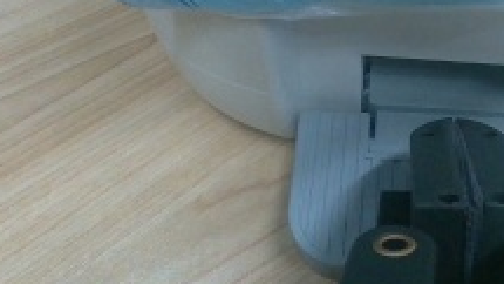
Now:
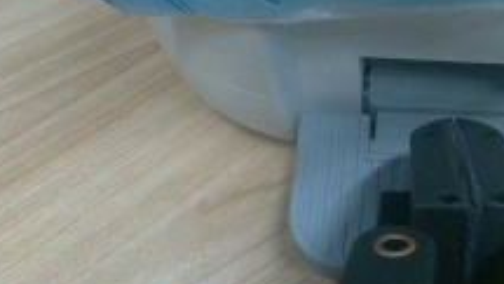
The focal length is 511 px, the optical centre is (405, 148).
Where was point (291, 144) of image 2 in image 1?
[290, 141]
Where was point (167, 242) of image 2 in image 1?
[163, 239]
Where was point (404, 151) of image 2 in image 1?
[404, 150]
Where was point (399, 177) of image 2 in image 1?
[399, 176]
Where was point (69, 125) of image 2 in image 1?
[62, 119]
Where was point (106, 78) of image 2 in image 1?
[100, 72]
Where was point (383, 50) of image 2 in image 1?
[386, 49]
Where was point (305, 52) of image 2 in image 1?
[308, 49]
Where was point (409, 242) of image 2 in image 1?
on the gripper
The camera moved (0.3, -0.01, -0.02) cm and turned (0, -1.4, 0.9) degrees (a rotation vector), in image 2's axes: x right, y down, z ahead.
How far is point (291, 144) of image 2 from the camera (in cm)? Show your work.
Match in image 1: (290, 141)
Lens distortion: small
With the camera's turn undone = (290, 141) rotated by (0, 1.4, -0.9) degrees = (303, 143)
Parallax in x = 303 - 291 = 12 px
Pixels from centre = 303 - 405 = -102 px
Depth = (focal length * move right - pixels from centre * move ahead) / parallax = (511 * 0.3 - (-102) * (-0.02)) / 12 = (153.3 - 2.04) / 12 = 151.26 / 12 = 12.6 cm
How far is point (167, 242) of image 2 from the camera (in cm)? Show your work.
Match in image 1: (163, 239)
Lens distortion: small
With the camera's turn undone = (163, 239) rotated by (0, 1.4, -0.9) degrees = (180, 242)
Parallax in x = 180 - 167 = 13 px
Pixels from centre = 180 - 405 = -225 px
Depth = (focal length * move right - pixels from centre * move ahead) / parallax = (511 * 0.3 - (-225) * (-0.02)) / 13 = (153.3 - 4.5) / 13 = 148.8 / 13 = 11.4 cm
